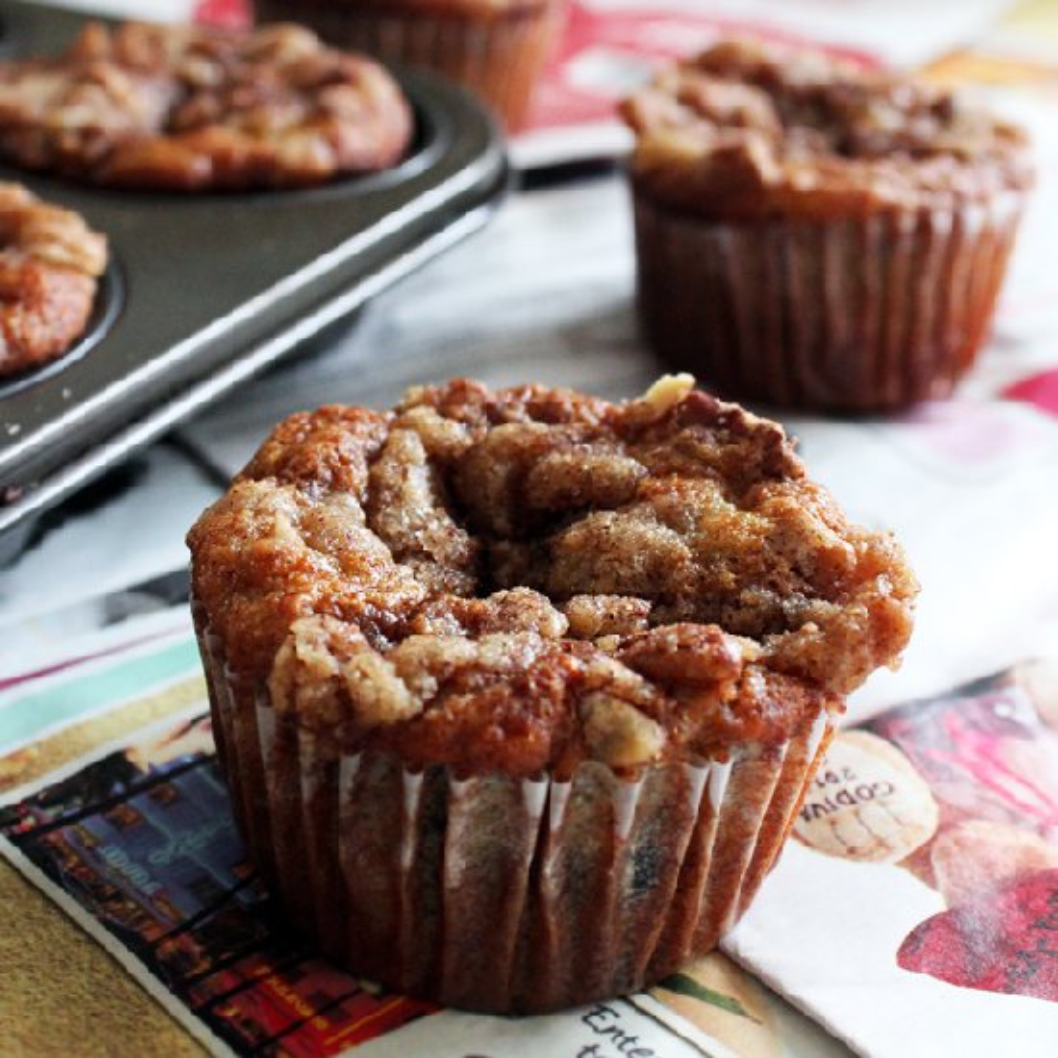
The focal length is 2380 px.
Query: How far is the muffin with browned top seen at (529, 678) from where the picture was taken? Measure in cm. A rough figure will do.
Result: That's 23 cm.
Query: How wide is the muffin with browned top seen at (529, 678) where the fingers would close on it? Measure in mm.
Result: 72 mm wide.
